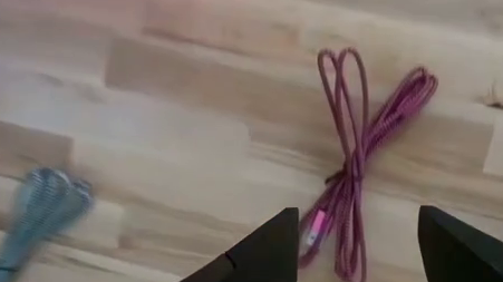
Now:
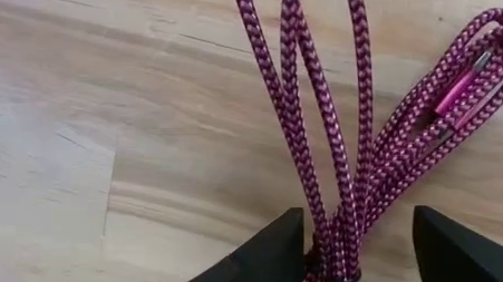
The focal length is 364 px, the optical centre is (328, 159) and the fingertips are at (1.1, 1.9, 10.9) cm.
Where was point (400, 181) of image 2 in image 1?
[381, 138]
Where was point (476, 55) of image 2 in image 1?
[412, 86]
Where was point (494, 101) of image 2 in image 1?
[420, 105]
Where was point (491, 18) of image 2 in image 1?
[419, 69]
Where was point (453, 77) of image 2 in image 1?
[402, 95]
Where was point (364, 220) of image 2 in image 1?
[365, 155]
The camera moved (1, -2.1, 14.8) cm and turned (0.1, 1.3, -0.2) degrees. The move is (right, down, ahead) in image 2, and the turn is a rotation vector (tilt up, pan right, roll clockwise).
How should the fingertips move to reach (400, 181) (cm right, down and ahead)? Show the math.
Same point in image 1: (381, 138)
Lens distortion: small
With the camera's turn undone = (381, 138) rotated by (-0.1, -1.3, 0.2) degrees = (373, 139)
Parallax in y = 139 − 181 = -42 px
Pixels from centre = 139 − 159 = -20 px
Depth = (focal length × move down − pixels from centre × move ahead) ÷ parallax = (364 × (-2.1) − (-20) × 14.8) ÷ (-42) = (-764.4 − (-296)) ÷ (-42) = -468.4 ÷ (-42) = 11.2 cm
Right of the camera = (x − centre x) × depth ÷ focal length = (400 − 328) × 11.2 ÷ 364 = 2.2 cm
Down from the camera = (y − centre y) × depth ÷ focal length = (181 − 159) × 11.2 ÷ 364 = 0.7 cm
From the fingertips = (right, down, depth) − fingertips = (2.2, 0.7, 11.2) − (1.1, 1.9, 10.9) = (1.1, -1.2, 0.3) cm
If I closed now, would that point be between the fingertips? maybe
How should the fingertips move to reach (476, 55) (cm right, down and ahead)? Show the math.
Same point in image 1: (412, 86)
Lens distortion: small
With the camera's turn undone = (412, 86) rotated by (-0.1, -1.3, 0.2) degrees = (404, 87)
Parallax in x = 404 − 476 = -72 px
Pixels from centre = 404 − 328 = 76 px
Depth = (focal length × move right − pixels from centre × move ahead) ÷ parallax = (364 × 1 − 76 × 14.8) ÷ (-72) = (364 − 1124.8) ÷ (-72) = -760.8 ÷ (-72) = 10.6 cm
Right of the camera = (x − centre x) × depth ÷ focal length = (476 − 328) × 10.6 ÷ 364 = 4.3 cm
Down from the camera = (y − centre y) × depth ÷ focal length = (55 − 159) × 10.6 ÷ 364 = -3.0 cm
From the fingertips = (right, down, depth) − fingertips = (4.3, -3.0, 10.6) − (1.1, 1.9, 10.9) = (3.2, -4.9, -0.3) cm
If I closed now, would that point be between the fingertips? no
